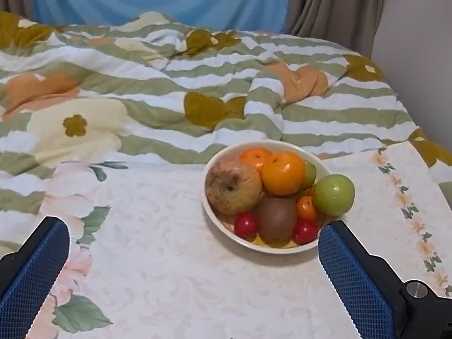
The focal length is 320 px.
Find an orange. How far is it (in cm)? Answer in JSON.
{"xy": [282, 173], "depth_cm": 37.7}
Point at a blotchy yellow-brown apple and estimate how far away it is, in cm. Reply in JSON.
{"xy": [233, 187], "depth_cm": 38.6}
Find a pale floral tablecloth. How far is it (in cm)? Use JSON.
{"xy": [198, 334], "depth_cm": 29.4}
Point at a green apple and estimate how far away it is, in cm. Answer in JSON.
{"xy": [334, 195], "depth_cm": 36.6}
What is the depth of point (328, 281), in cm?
33.9
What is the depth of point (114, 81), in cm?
97.2
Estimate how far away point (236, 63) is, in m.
1.110
